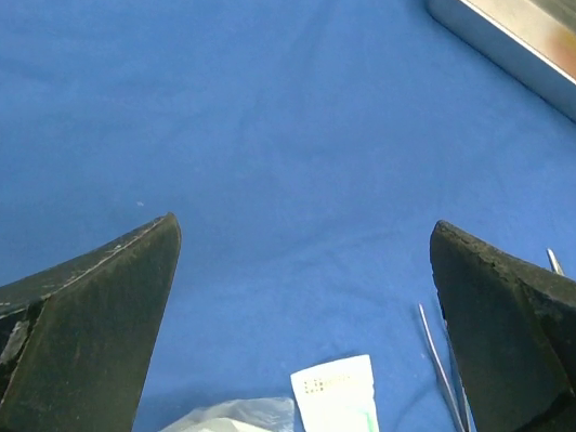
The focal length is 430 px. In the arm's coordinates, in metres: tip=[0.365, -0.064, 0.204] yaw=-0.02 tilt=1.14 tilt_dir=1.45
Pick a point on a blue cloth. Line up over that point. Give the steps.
Blue cloth: pixel (263, 86)
Going straight down, the gripper lands at: (253, 260)
Gap right in the image: about 0.002 m
Gap up in the image: about 0.146 m
Image right, in the arm's axes = (cos(yaw), sin(yaw)) = (cos(-0.02), sin(-0.02)) = (1.000, -0.020)
Image up, in the arm's axes = (-sin(yaw), cos(yaw)) = (0.020, 1.000)
Move = gap right * image right + gap up * image up = 0.002 * (1.000, -0.020) + 0.146 * (0.020, 1.000) = (0.005, 0.146) m
New position = tip + move = (0.365, -0.064) + (0.005, 0.146) = (0.370, 0.082) m
Distance to move = sqrt(0.005^2 + 0.146^2) = 0.146 m
Lined up already (within 0.02 m)? 0.146 >= 0.02, so no
